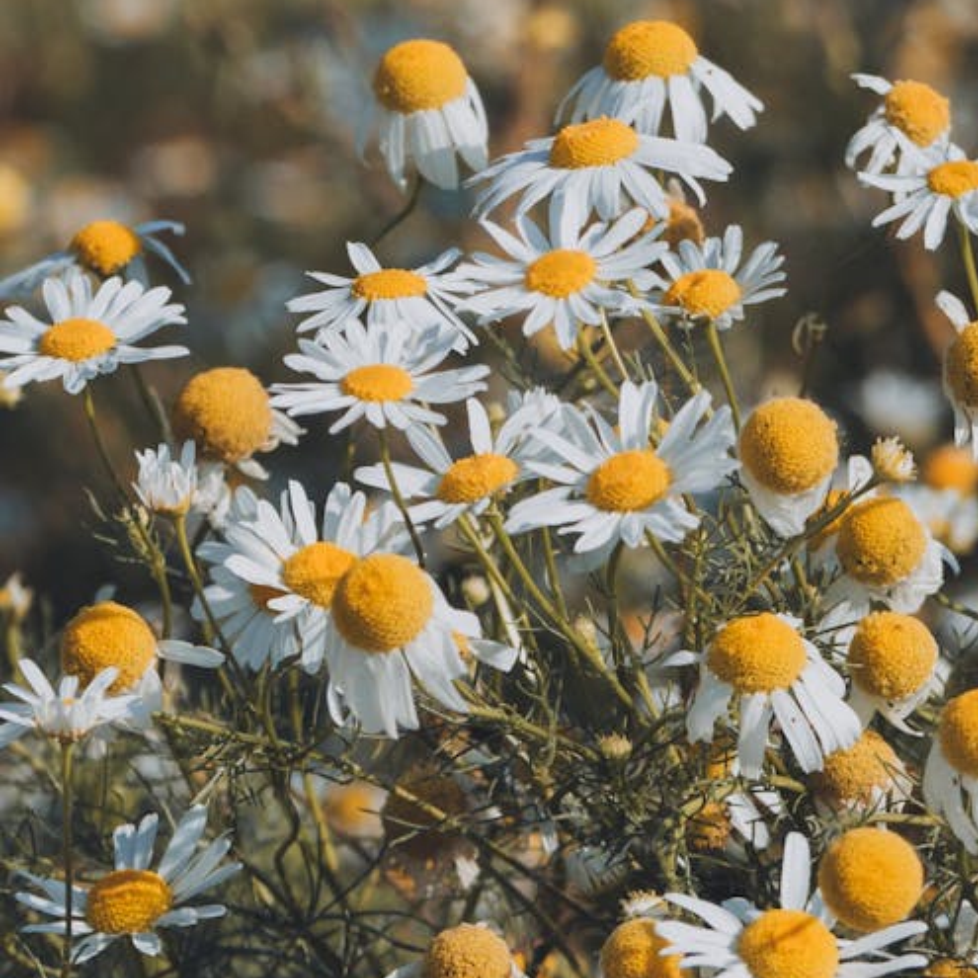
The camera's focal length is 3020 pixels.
- how far the daisy with curled petals at (791,963) from the yellow pollen disc at (382,603)
(Unit: centimeters)
- 7.2 cm
- How far apart, point to point, are the yellow flower center at (870,878) and the surface at (123,911)? (Unit: centimeters)
- 11.6 cm
- What's the distance from my viewpoint to the yellow pollen disc at (382,603)? (Unit: centimeters)
- 40.1 cm
- Need depth of the surface at (423,506) from the camera. (Unit: centimeters)
- 42.9 cm
